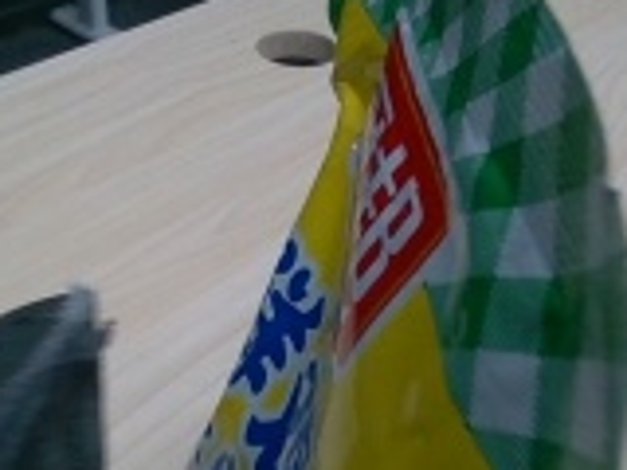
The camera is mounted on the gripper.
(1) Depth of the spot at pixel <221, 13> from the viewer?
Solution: Looks like 55.4 cm.
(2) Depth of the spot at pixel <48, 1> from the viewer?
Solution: Looks like 218.3 cm.
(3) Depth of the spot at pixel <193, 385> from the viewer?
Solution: Looks like 30.5 cm.
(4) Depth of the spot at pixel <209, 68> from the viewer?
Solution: Looks like 49.4 cm.
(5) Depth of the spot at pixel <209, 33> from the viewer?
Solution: Looks like 53.0 cm.
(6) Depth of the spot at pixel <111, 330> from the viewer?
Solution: Looks like 32.4 cm.
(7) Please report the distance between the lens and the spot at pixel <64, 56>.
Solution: 49.5 cm or so.
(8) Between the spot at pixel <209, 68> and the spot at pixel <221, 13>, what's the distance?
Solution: ~7.6 cm
